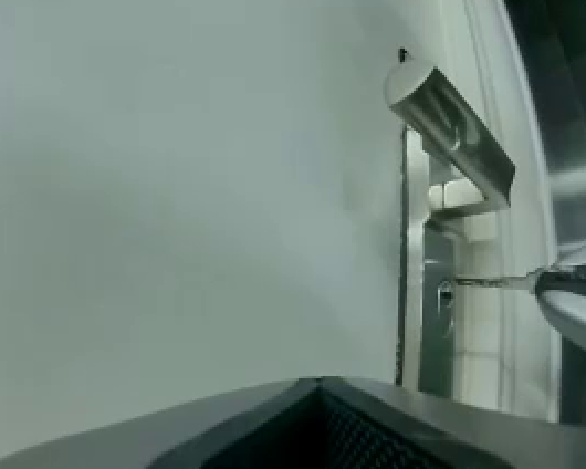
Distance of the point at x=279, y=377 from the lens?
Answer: Roughly 5.3 in from the viewpoint.
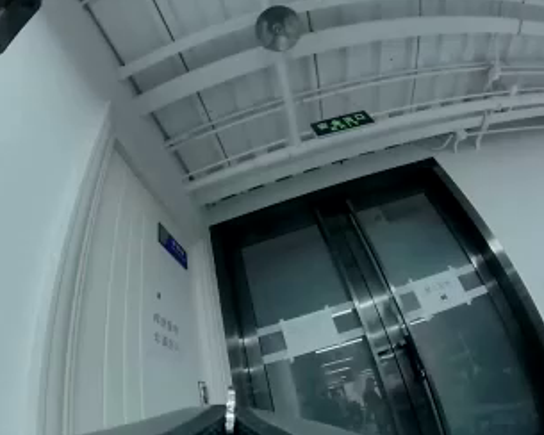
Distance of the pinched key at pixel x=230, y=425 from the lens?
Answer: Roughly 3.2 in from the viewpoint.
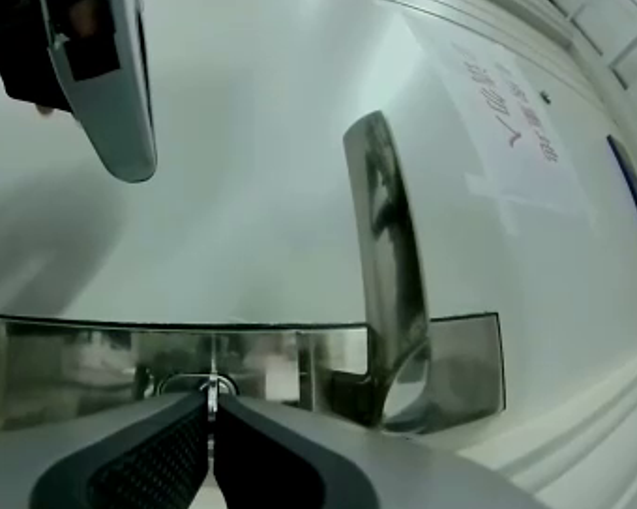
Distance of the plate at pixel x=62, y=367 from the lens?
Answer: Roughly 4.0 in from the viewpoint.
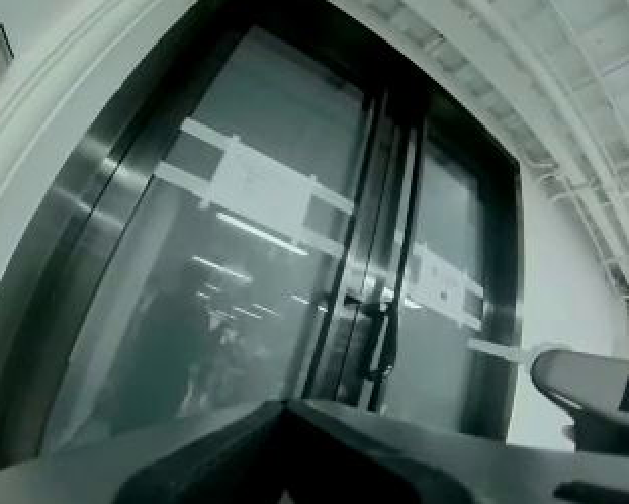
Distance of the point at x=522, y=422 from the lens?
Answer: Roughly 46.7 in from the viewpoint.
